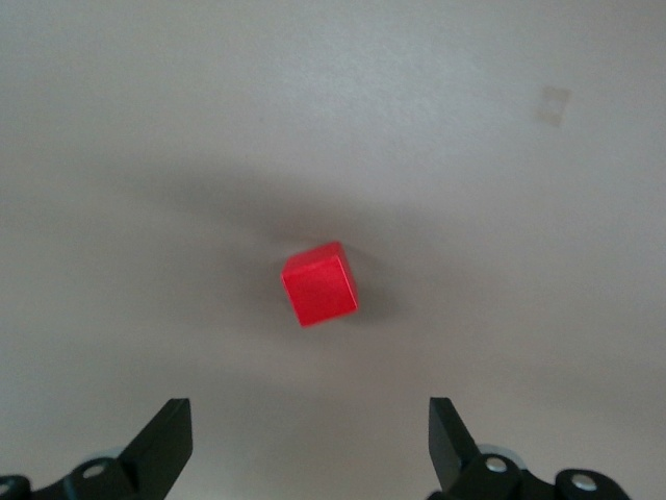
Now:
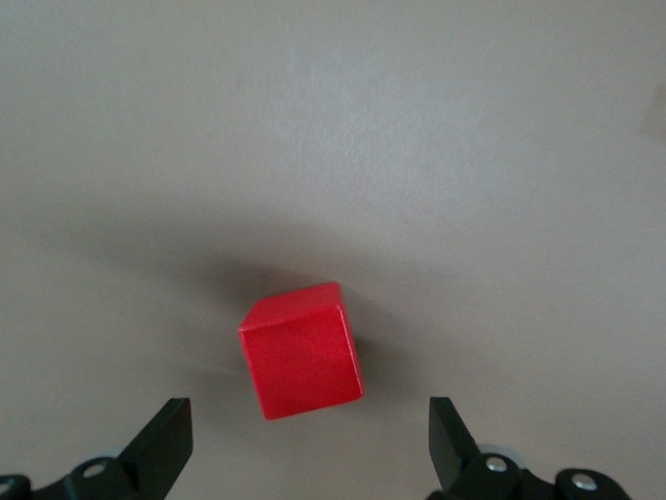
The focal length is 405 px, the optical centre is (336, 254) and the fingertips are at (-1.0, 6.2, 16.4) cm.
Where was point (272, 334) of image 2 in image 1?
[301, 277]
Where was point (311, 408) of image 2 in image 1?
[327, 318]
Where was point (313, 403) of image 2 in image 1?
[328, 316]
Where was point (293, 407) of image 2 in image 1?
[317, 319]
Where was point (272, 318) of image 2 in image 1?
[301, 267]
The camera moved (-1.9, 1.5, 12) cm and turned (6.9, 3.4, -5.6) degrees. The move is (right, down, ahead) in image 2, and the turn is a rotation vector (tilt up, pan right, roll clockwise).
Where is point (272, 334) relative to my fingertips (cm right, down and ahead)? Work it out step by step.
In image 1: (301, 277)
Lens distortion: small, but there's too little parallax to triangulate reliably
Depth by eye ~ 18.2 cm
Right of the camera = (x - centre x) * depth / focal length = (272 - 336) * 18.2 / 405 = -2.9 cm
Down from the camera = (y - centre y) * depth / focal length = (334 - 254) * 18.2 / 405 = 3.6 cm
Offset = (right, down, depth) - fingertips = (-2.9, 3.6, 18.2) - (-1.0, 6.2, 16.4) = (-1.9, -2.6, 1.8) cm
Between the fingers? no
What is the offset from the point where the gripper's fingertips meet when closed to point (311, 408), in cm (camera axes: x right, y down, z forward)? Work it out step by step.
In image 1: (327, 318)
Lens distortion: small
With the camera's turn undone = (327, 318) rotated by (-6.9, -3.4, 5.6) degrees = (294, 367)
Shift in y = 367 - 408 = -41 px
Pixels from centre = 367 - 254 = 113 px
Depth = (focal length * move down - pixels from centre * move ahead) / shift = (405 * 1.5 - 113 * 12) / (-41) = (607.5 - 1356) / (-41) = -748.5 / (-41) = 18.3 cm
Right of the camera = (x - centre x) * depth / focal length = (311 - 336) * 18.3 / 405 = -1.1 cm
Down from the camera = (y - centre y) * depth / focal length = (408 - 254) * 18.3 / 405 = 7.0 cm
Offset = (right, down, depth) - fingertips = (-1.1, 7.0, 18.3) - (-1.0, 6.2, 16.4) = (-0.1, 0.8, 1.9) cm
Between the fingers? no
